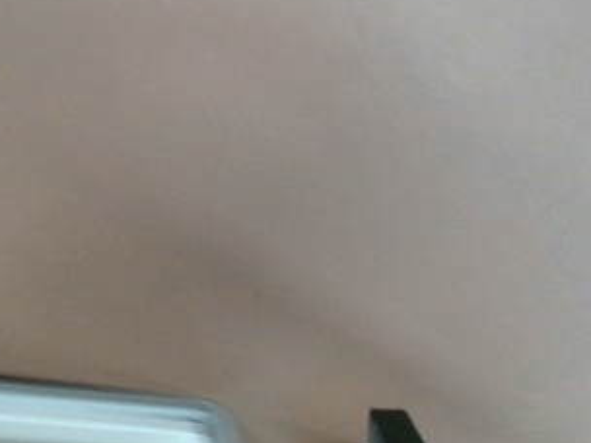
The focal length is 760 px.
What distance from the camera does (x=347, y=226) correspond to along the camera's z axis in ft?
1.615

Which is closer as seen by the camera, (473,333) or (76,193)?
(76,193)

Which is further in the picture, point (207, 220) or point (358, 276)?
point (358, 276)

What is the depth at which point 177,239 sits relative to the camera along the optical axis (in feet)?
1.524

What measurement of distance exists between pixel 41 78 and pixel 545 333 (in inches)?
16.33

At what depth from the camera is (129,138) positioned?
41.7 centimetres

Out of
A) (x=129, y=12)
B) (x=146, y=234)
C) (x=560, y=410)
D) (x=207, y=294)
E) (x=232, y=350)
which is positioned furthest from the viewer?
(x=560, y=410)

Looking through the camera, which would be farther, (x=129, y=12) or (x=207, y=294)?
(x=207, y=294)

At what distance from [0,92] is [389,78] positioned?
218 millimetres

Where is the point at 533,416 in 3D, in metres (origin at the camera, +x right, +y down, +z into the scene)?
(0.189, 0.157, 0.652)

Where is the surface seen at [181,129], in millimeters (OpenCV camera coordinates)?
(-65, -53, 422)

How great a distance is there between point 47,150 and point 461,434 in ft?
1.362

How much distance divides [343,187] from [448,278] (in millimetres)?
117

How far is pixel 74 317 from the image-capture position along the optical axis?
478 mm

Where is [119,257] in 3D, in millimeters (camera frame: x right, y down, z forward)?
(-109, 22, 461)

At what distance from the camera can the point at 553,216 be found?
1.746 ft

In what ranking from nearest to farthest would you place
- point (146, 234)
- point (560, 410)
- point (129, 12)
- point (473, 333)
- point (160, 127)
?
point (129, 12)
point (160, 127)
point (146, 234)
point (473, 333)
point (560, 410)

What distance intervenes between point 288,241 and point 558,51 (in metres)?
0.197

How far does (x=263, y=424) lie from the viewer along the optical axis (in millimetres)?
579

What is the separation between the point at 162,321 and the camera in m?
0.498

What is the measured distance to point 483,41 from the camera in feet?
1.448

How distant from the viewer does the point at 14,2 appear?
1.171 ft

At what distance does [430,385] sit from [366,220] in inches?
6.80
